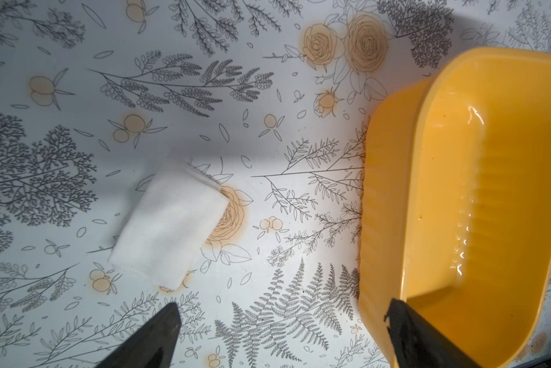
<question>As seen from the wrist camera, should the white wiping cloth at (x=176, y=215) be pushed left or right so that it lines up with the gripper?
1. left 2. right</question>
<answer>2</answer>
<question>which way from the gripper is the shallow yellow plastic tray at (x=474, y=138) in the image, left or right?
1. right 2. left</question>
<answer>1</answer>
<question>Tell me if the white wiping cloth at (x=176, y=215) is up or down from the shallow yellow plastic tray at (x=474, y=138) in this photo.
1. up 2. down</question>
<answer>2</answer>
